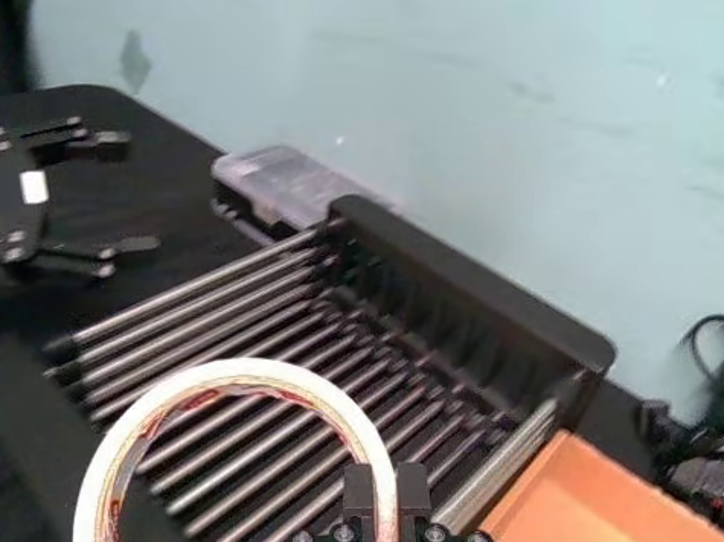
**whats closer to the camera pixel <461, 387> or pixel <412, 20>**
pixel <461, 387>

**whats closer to the camera the white tape at <240, 373> or pixel <599, 457>**
white tape at <240, 373>

**whats closer to the camera pixel <25, 108> or pixel <490, 140>**
pixel <490, 140>

**whats closer to the camera pixel <2, 425> or pixel <34, 241>**
pixel <2, 425>

